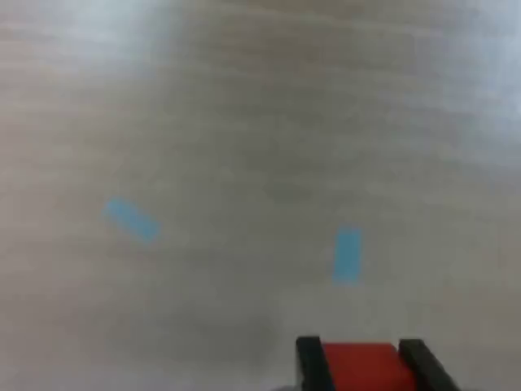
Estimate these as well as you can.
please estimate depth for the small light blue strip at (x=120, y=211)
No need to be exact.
21 cm.
